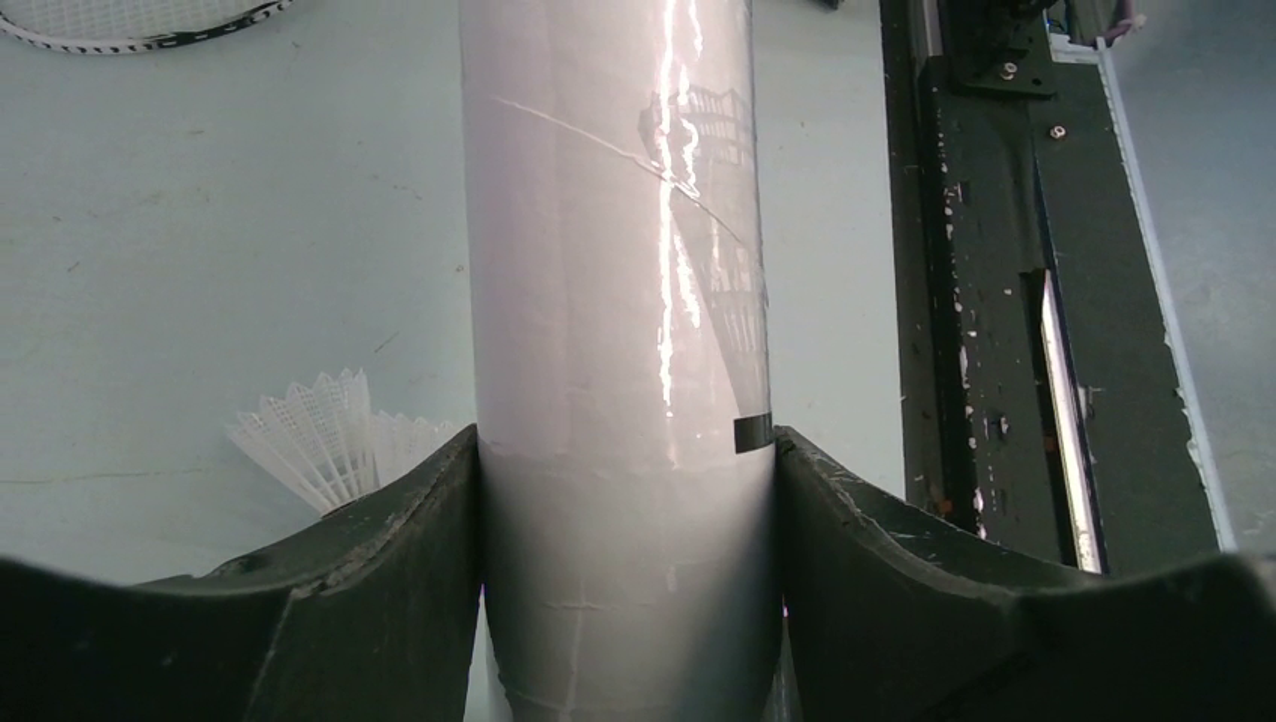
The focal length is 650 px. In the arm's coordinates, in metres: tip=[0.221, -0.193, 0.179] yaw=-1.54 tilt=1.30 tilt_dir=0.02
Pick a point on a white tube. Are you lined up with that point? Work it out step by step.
White tube: pixel (626, 450)
Going straight down, the gripper lands at: (634, 440)
Offset right in the picture: about -0.001 m
Offset up in the picture: about -0.015 m
Picture right, in the arm's axes = (cos(yaw), sin(yaw)) = (cos(-1.54), sin(-1.54)) = (0.031, -1.000)
Picture up, in the arm's axes = (-sin(yaw), cos(yaw)) = (1.000, 0.031)
Move = offset right * picture right + offset up * picture up = -0.001 * (0.031, -1.000) + (-0.015) * (1.000, 0.031) = (-0.015, 0.001) m
Goal = tip + move = (0.221, -0.193) + (-0.015, 0.001) = (0.206, -0.192) m
Length of the move = sqrt((-0.015)^2 + 0.001^2) = 0.015 m
Lined up (within 0.02 m)? 0.015 < 0.02, so yes
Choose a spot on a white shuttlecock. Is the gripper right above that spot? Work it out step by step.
White shuttlecock: pixel (303, 436)
Going straight down, the gripper lands at: (634, 440)
Offset right in the picture: about -0.142 m
Offset up in the picture: about 0.041 m
Picture right, in the arm's axes = (cos(yaw), sin(yaw)) = (cos(-1.54), sin(-1.54)) = (0.031, -1.000)
Picture up, in the arm's axes = (-sin(yaw), cos(yaw)) = (1.000, 0.031)
Move = offset right * picture right + offset up * picture up = -0.142 * (0.031, -1.000) + 0.041 * (1.000, 0.031) = (0.037, 0.143) m
Goal = tip + move = (0.221, -0.193) + (0.037, 0.143) = (0.258, -0.050) m
Length of the move = sqrt(0.037^2 + 0.143^2) = 0.148 m
Lined up (within 0.02 m)? 0.148 >= 0.02, so no
